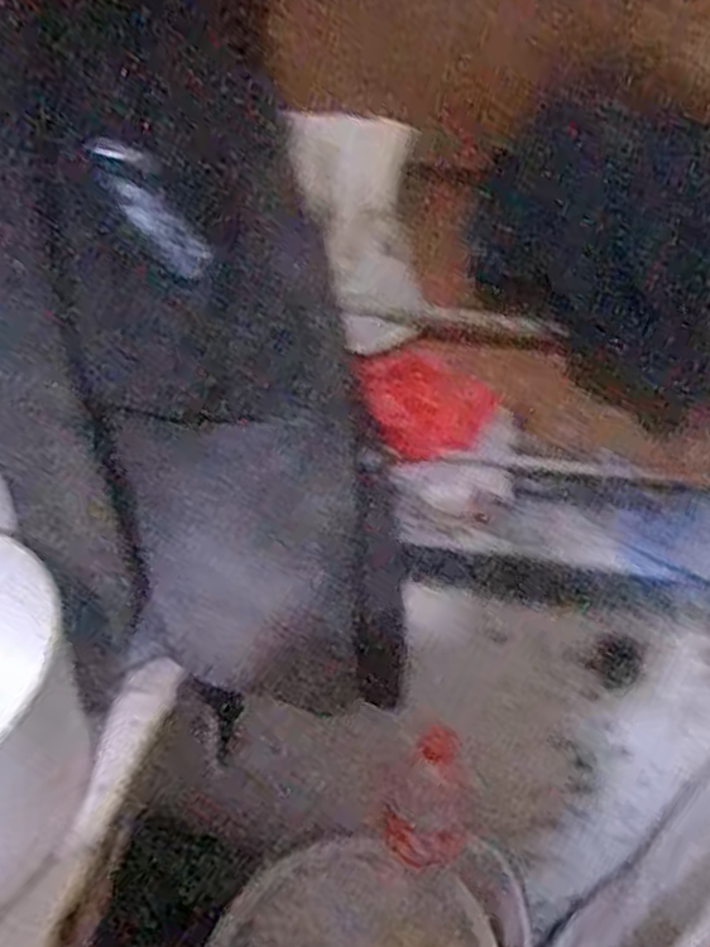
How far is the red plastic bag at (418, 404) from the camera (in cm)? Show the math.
Endpoints: (364, 402), (500, 402)
Actual size ≈ 11.8 cm
Size in pixels = 500 - 364 = 136 px
Focal length ≈ 850 px
Distance from the camera = focal length * actual size / size in pixels = 850 * 11.8 / 136 = 73.8 cm
